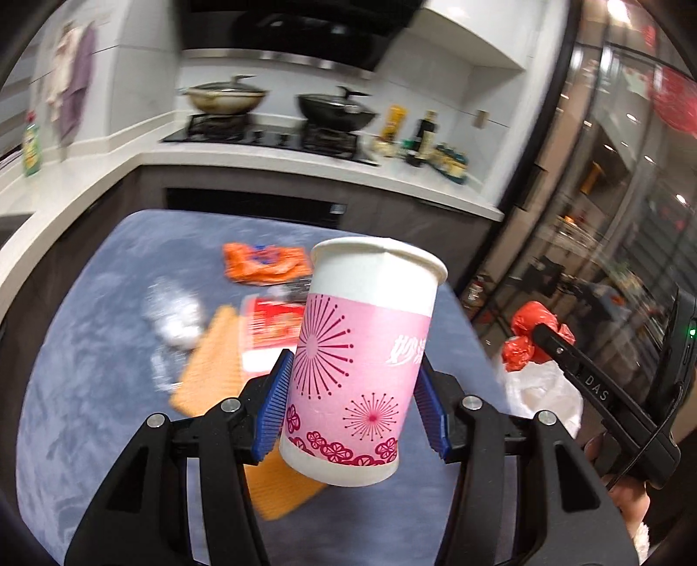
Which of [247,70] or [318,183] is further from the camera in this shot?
[247,70]

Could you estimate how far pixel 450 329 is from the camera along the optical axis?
42.5 centimetres

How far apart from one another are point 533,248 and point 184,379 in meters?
1.094

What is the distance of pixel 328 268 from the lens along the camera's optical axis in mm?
95

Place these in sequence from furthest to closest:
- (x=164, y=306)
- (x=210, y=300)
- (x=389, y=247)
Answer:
(x=210, y=300) → (x=164, y=306) → (x=389, y=247)

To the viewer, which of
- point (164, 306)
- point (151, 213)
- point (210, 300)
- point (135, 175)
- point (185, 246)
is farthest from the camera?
point (135, 175)

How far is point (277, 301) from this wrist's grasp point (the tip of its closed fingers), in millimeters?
149

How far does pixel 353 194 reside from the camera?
0.807 metres

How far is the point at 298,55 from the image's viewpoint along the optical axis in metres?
0.832

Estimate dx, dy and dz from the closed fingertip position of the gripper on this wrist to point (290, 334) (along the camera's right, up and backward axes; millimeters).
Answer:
(-51, -9, -93)

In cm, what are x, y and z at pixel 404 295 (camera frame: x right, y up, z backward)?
(1.8, -0.4, -8.9)

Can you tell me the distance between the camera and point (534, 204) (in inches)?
34.55

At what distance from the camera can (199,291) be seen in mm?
332

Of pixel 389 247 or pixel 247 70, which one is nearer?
pixel 389 247

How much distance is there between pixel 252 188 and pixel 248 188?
14 millimetres

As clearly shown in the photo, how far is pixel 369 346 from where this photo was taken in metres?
0.085

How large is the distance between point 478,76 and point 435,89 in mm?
261

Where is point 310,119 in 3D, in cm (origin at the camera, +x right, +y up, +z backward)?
(-13.9, 58.6, -82.1)

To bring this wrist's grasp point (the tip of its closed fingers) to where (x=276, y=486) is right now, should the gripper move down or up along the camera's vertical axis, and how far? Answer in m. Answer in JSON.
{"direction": "down", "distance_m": 0.144}

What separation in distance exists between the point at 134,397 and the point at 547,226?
117.3cm

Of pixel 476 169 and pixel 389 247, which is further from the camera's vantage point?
pixel 476 169

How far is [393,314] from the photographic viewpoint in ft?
0.285

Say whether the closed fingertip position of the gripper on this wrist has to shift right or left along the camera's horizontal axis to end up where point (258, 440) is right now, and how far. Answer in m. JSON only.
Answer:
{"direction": "left", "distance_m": 0.026}

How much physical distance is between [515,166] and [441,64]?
26.47 inches

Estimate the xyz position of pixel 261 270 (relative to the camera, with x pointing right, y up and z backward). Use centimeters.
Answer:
(-12.4, 1.8, -36.2)

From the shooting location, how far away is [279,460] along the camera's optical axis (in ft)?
0.656

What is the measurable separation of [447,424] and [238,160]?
2.532 ft
